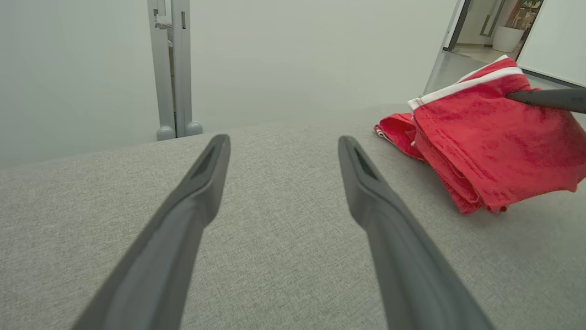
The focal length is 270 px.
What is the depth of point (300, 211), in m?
0.26
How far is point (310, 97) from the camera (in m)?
0.84
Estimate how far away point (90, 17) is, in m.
0.49
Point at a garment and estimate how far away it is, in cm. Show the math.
Pixel: (509, 150)
Edges: (448, 190), (528, 105)
Apparent span = √((528 - 448)² + (190 - 105)²) = 117 px
True span ≈ 12.8 cm
Depth = focal length × true span / apparent span = 270 × 12.8 / 117 = 29.5 cm
